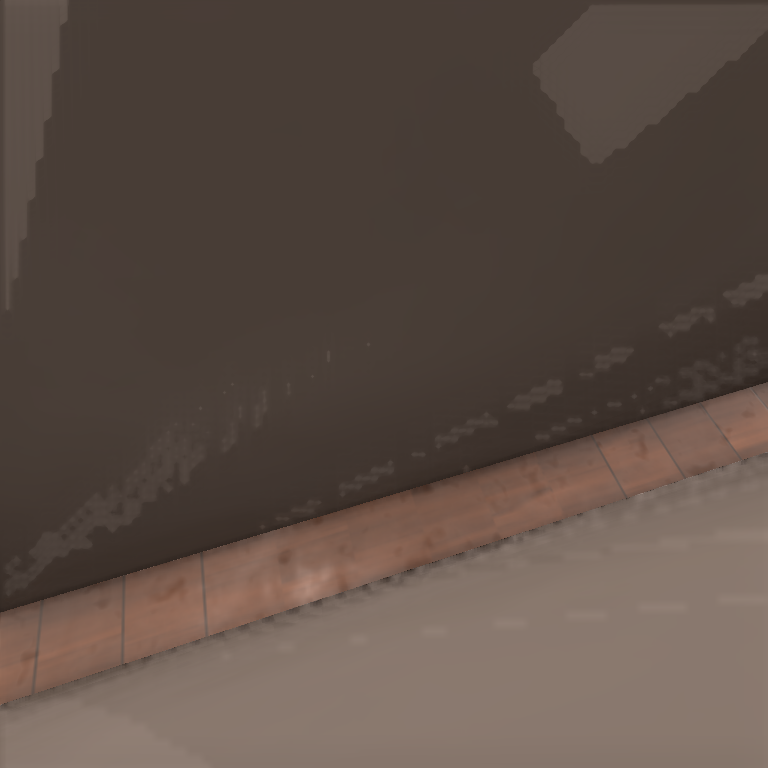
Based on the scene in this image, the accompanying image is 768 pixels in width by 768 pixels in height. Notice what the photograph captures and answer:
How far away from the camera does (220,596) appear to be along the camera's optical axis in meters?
0.574

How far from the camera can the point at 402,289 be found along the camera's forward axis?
163mm

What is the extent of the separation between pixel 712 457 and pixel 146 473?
0.880 metres

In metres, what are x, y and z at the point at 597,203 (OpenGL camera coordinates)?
(0.087, 0.074, -0.151)

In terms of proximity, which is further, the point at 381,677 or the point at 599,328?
the point at 599,328

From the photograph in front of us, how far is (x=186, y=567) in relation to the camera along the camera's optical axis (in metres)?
0.592

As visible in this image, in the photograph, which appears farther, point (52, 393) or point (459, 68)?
point (52, 393)

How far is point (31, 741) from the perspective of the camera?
11.8 cm

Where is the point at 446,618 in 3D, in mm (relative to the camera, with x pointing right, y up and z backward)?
(17, -63, -99)

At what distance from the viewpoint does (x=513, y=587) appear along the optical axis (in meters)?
0.113

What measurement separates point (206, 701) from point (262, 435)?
6.99 inches

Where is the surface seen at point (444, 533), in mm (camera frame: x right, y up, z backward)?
(101, -250, -617)

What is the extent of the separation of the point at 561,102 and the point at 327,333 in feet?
0.393

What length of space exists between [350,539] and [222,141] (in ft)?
2.001

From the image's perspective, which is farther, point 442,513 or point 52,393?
point 442,513

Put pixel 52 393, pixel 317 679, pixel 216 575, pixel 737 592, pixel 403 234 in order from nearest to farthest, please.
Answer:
pixel 737 592, pixel 317 679, pixel 403 234, pixel 52 393, pixel 216 575

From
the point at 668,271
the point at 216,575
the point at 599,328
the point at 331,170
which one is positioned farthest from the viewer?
the point at 216,575

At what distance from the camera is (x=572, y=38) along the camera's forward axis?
9.5 centimetres

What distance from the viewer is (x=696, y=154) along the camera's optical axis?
0.143 metres

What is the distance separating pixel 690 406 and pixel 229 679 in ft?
2.923

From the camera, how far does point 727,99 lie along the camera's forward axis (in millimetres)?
124

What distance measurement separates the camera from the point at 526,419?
441mm

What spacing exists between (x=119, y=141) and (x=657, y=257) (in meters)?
0.241
